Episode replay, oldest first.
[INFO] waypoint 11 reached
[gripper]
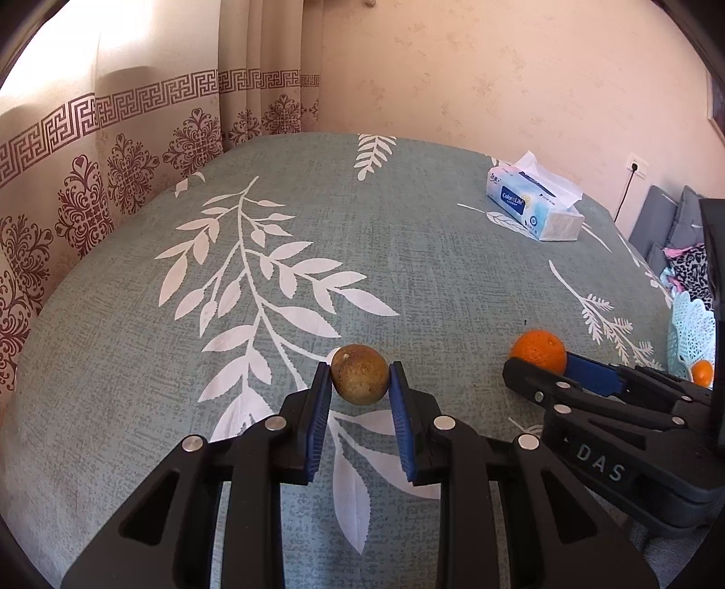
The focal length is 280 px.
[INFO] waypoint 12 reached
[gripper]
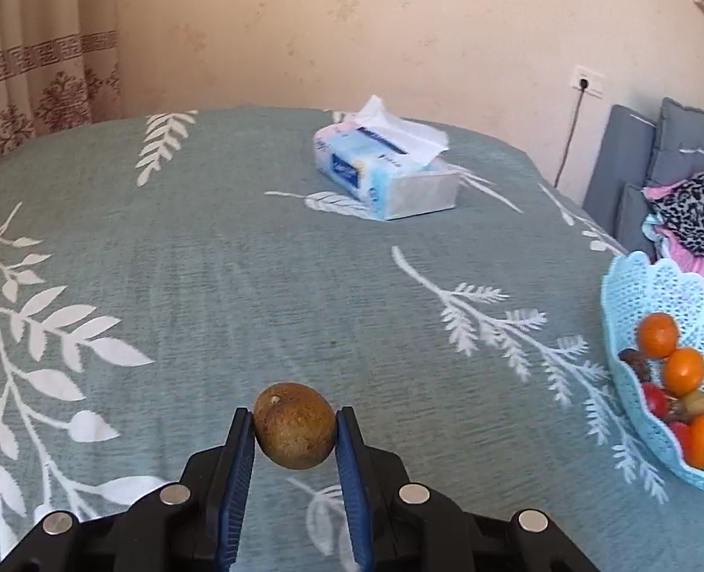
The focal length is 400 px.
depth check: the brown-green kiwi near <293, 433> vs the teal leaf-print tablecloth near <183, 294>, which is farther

The teal leaf-print tablecloth is the more distant one.

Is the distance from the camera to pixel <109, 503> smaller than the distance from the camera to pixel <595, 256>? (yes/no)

yes

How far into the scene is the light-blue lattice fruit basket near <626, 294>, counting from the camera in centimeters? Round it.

Depth: 27 centimeters.

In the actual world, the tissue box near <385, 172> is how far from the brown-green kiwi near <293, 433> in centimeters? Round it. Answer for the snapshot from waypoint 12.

Just about 26 centimeters.

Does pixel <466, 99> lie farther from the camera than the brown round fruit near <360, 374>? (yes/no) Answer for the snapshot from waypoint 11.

yes

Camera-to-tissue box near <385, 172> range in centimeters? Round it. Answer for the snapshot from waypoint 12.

32 centimeters, roughly.

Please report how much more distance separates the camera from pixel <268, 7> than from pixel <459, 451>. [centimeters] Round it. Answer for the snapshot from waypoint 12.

67 centimeters farther.

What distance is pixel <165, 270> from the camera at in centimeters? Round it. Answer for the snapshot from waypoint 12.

Looks like 25 centimeters.

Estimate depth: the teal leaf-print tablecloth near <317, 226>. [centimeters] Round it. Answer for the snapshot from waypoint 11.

Approximately 25 centimeters.

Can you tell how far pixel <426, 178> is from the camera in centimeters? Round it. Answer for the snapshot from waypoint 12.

34 centimeters.

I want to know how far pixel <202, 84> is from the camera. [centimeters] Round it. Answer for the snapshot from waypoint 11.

31 centimeters from the camera.

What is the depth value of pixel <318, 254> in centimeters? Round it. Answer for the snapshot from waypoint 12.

Pixel <318, 254> sits about 29 centimeters away.

